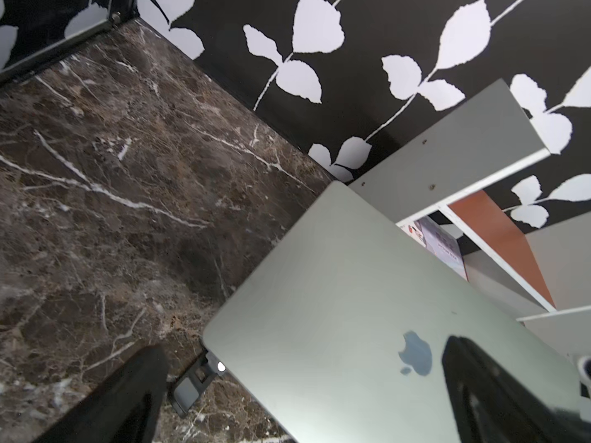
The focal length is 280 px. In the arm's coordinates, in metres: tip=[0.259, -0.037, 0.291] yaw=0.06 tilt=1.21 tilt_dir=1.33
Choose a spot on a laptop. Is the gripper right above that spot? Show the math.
Laptop: pixel (333, 329)
Spot straight below the gripper: (123, 397)
Error right in the image ≈ 0.103 m
Error up in the image ≈ 0.037 m
Image right, in the arm's axes = (cos(yaw), sin(yaw)) = (cos(0.06), sin(0.06)) = (0.998, 0.060)
Image up, in the arm's axes = (-sin(yaw), cos(yaw)) = (-0.060, 0.998)
Move = error right × image right + error up × image up = 0.103 × (0.998, 0.060) + 0.037 × (-0.060, 0.998) = (0.101, 0.043) m
Goal = tip + move = (0.259, -0.037) + (0.101, 0.043) = (0.360, 0.006) m
Distance to move = √(0.101² + 0.043²) = 0.110 m
Lined up (within 0.02 m)? 0.110 ≥ 0.02, so no
